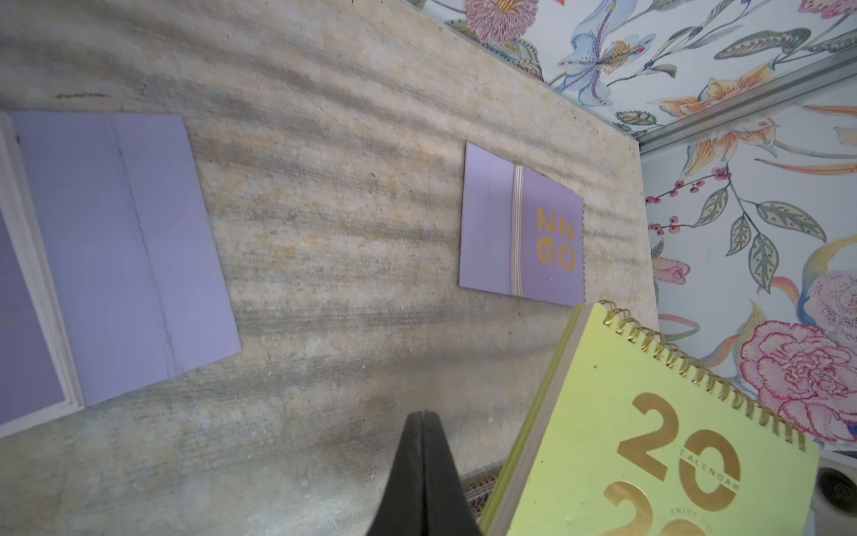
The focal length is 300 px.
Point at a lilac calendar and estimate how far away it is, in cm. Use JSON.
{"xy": [522, 215], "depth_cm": 36.2}
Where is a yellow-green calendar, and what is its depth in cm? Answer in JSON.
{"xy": [647, 451], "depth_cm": 15.2}
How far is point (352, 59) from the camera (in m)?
0.28
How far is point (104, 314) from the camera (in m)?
0.17
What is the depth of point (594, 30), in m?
0.39
